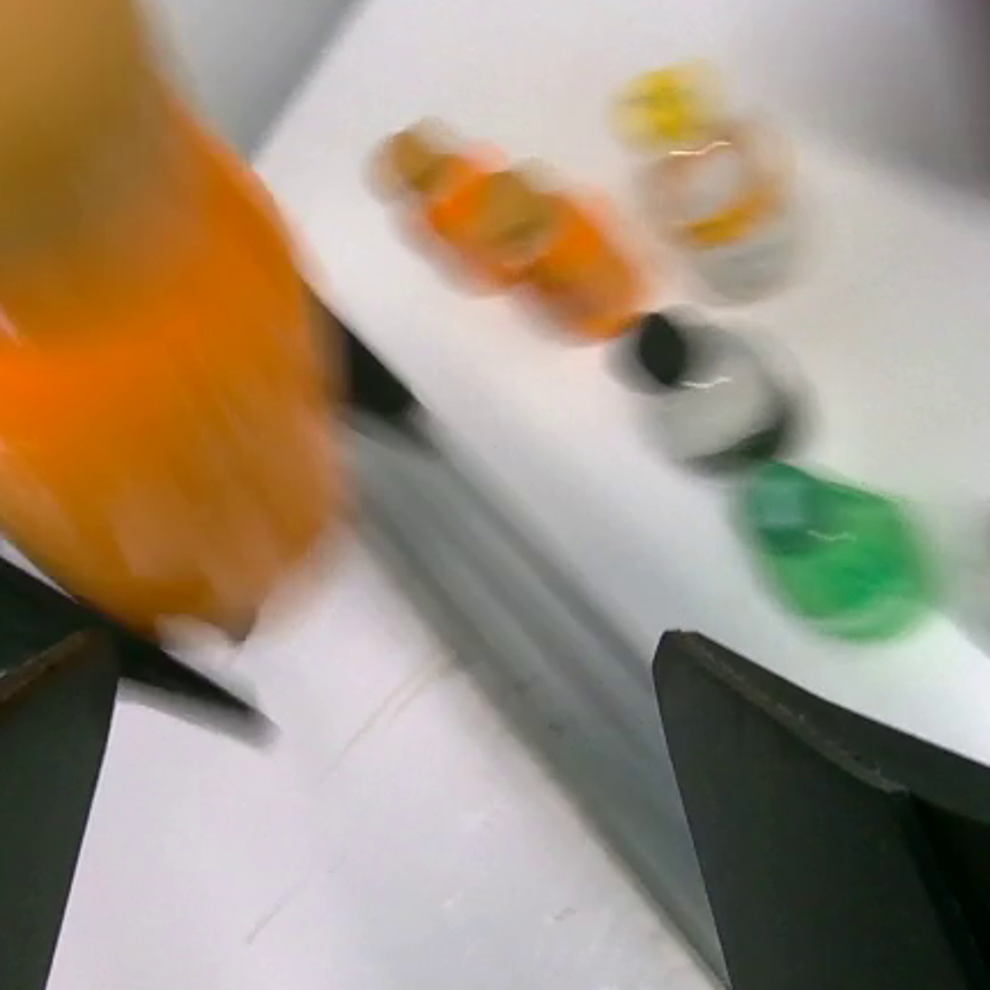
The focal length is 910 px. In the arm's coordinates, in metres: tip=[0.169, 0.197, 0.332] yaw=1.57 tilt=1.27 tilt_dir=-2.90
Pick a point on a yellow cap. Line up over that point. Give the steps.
Yellow cap: pixel (667, 106)
Going straight down, the gripper lands at: (848, 757)
Gap right in the image ≈ 0.003 m
Gap up in the image ≈ 0.256 m
Image right, in the arm's axes = (cos(yaw), sin(yaw)) = (cos(1.57), sin(1.57)) = (0.001, 1.000)
Image up, in the arm's axes = (-sin(yaw), cos(yaw)) = (-1.000, 0.001)
Move = gap right × image right + gap up × image up = 0.003 × (0.001, 1.000) + 0.256 × (-1.000, 0.001) = (-0.256, 0.003) m
Target = tip + move = (0.169, 0.197) + (-0.256, 0.003) = (-0.087, 0.200) m
Length of the move = √((-0.256)² + 0.003²) = 0.256 m
Lined up already (within 0.02 m)? 0.256 ≥ 0.02, so no
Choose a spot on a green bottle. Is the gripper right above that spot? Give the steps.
Green bottle: pixel (839, 554)
Going straight down, the gripper lands at: (848, 757)
Gap right in the image ≈ 0.033 m
Gap up in the image ≈ 0.059 m
Image right, in the arm's axes = (cos(yaw), sin(yaw)) = (cos(1.57), sin(1.57)) = (0.001, 1.000)
Image up, in the arm's axes = (-sin(yaw), cos(yaw)) = (-1.000, 0.001)
Move = gap right × image right + gap up × image up = 0.033 × (0.001, 1.000) + 0.059 × (-1.000, 0.001) = (-0.059, 0.033) m
Target = tip + move = (0.169, 0.197) + (-0.059, 0.033) = (0.110, 0.230) m
Length of the move = √((-0.059)² + 0.033²) = 0.068 m
Lined up (within 0.02 m)? 0.068 ≥ 0.02, so no
